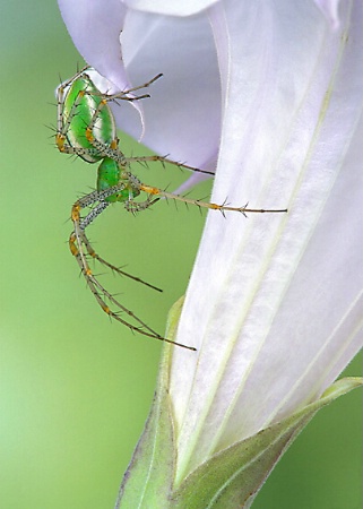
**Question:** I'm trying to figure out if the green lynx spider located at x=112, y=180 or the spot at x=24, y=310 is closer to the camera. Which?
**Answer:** green lynx spider located at x=112, y=180

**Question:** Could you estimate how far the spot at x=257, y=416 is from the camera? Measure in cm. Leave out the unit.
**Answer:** 18.5

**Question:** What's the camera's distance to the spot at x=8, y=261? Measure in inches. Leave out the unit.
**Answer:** 11.2

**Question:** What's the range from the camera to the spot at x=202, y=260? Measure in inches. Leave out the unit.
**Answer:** 7.4

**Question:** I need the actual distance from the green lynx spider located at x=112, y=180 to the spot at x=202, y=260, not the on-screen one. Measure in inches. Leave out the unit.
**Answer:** 1.7

